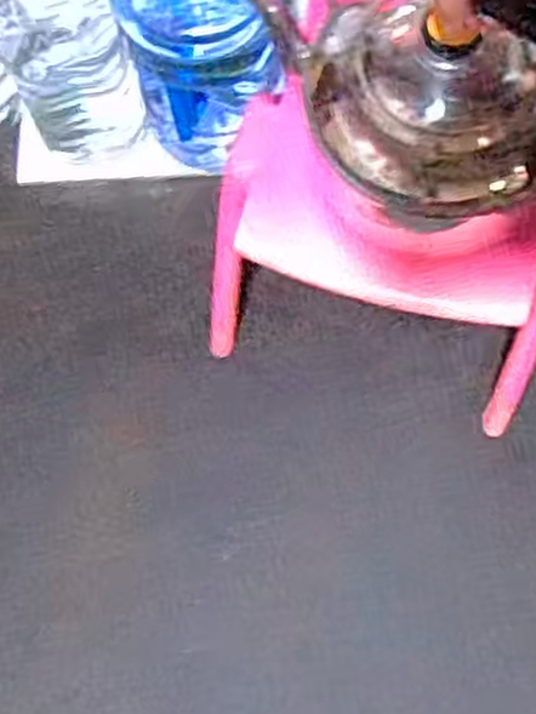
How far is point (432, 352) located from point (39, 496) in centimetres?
46.7

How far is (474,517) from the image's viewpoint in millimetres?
1049

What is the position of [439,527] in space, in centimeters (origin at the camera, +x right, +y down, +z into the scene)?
(18.8, 18.5, 104.7)

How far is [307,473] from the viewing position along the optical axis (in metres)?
1.066

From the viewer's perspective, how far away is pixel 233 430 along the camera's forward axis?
1.075 metres

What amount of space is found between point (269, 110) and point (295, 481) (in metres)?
0.422

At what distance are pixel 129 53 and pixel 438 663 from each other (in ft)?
2.318

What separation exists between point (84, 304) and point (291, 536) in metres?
0.358

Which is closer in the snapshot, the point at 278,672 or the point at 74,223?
the point at 278,672

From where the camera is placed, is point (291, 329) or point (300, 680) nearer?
point (300, 680)

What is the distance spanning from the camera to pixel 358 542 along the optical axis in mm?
1044

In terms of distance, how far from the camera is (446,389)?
1080mm

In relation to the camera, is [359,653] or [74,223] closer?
[359,653]

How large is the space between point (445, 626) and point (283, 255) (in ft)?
1.497

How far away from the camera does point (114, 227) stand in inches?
44.51

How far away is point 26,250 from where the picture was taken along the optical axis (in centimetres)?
112.1

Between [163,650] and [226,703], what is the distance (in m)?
0.083

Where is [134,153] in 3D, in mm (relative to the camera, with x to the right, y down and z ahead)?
(-164, -251, 1131)

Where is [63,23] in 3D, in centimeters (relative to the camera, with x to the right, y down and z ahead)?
(-20.9, -34.1, 93.2)

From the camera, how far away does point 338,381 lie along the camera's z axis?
1.088m

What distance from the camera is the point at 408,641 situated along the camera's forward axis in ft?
3.273
